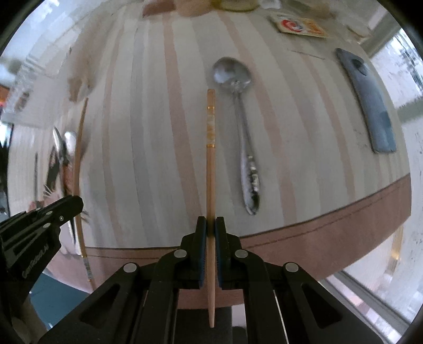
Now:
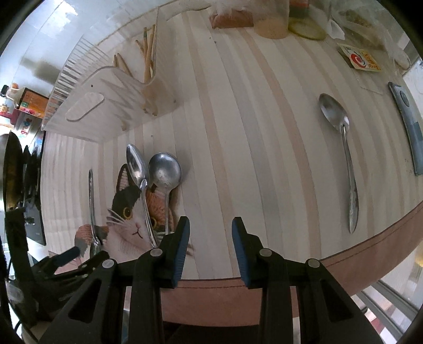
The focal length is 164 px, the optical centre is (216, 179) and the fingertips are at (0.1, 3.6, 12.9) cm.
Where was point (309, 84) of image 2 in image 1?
[211, 49]
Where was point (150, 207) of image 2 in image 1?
[64, 179]
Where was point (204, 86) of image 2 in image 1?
[113, 67]
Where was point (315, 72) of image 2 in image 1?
[223, 39]
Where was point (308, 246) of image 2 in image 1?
[187, 222]
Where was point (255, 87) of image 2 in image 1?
[151, 60]
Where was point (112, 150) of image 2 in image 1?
[49, 134]
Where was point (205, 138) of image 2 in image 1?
[102, 113]
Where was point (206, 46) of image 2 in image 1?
[128, 32]
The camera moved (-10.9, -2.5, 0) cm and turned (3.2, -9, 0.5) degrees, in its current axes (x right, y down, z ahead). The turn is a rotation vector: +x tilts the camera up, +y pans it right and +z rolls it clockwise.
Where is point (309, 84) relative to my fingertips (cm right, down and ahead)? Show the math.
Same point in image 1: (211, 49)
Lens distortion: too large to triangulate
Depth ~ 16.7 cm
Right of the camera ~ 12.7 cm
Down from the camera ~ -12.8 cm
Offset = (right, down, depth) - fingertips = (12.7, -12.8, 16.7) - (0.1, 3.6, 12.9) = (12.6, -16.4, 3.8) cm
If I closed now, would that point be between the fingertips? no
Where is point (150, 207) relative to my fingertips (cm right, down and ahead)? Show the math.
Same point in image 1: (64, 179)
Lens distortion: too large to triangulate
Depth ~ 18.6 cm
Right of the camera ~ -8.0 cm
Down from the camera ~ 3.5 cm
Offset = (right, down, depth) - fingertips = (-8.0, 3.5, 18.6) - (0.1, 3.6, 12.9) = (-8.1, -0.1, 5.7) cm
If I closed now, would that point be between the fingertips? no
